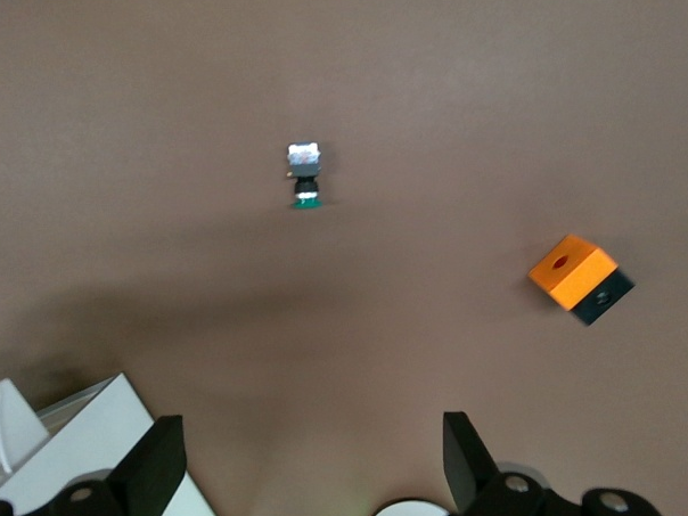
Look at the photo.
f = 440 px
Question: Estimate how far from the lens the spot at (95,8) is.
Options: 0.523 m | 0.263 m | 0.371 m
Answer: 0.523 m

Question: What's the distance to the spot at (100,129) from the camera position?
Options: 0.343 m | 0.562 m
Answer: 0.562 m

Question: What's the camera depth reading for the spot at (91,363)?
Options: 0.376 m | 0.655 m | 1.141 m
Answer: 0.655 m

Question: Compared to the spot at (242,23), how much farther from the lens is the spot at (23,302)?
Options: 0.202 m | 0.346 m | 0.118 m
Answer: 0.118 m

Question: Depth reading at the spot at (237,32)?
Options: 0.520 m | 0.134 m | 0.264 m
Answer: 0.520 m

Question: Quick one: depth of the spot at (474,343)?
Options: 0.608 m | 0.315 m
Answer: 0.608 m

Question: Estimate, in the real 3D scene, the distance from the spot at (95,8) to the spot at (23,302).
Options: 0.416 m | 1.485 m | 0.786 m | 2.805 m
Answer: 0.416 m

